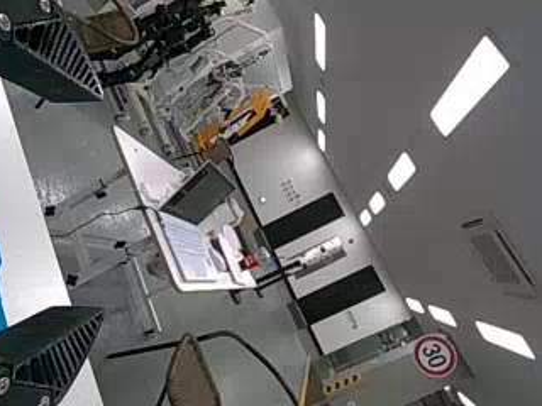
Let me know whether the round red-rimmed sign exceeds 30 cm in width. Yes or no? yes
What's the depth to the round red-rimmed sign? Use a full sentence. The round red-rimmed sign is at a depth of 418 cm.
